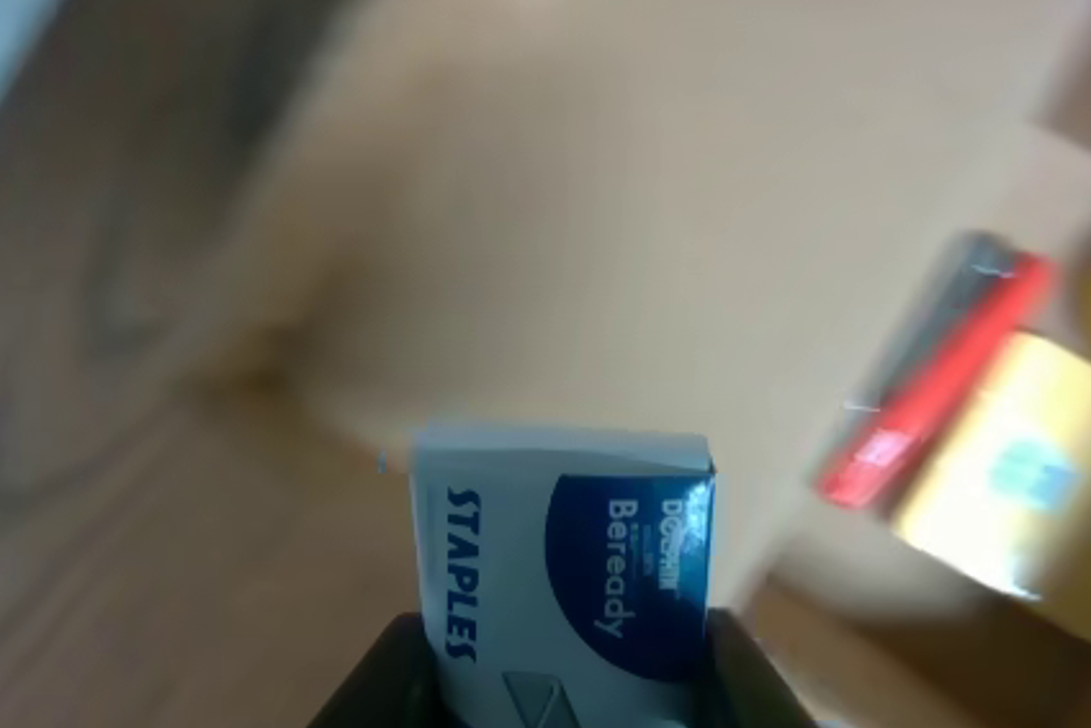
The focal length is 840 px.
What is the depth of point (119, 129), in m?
0.333
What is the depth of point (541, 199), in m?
0.210
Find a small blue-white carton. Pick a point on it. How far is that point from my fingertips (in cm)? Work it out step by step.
Where the fingertips would meet: at (547, 656), depth ≈ 9.5 cm
Small blue-white carton: at (559, 510), depth ≈ 7.7 cm
Ahead = object depth - fingertip depth = 7.7 - 9.5 = -1.8 cm
Right of the fingertips ≈ 0.1 cm
Down from the fingertips ≈ -2.0 cm
Total distance = sqrt(ahead^2 + right^2 + down^2) = sqrt((-1.8)^2 + 0.1^2 + (-2.0)^2) = 2.7 cm
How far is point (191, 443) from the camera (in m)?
0.331
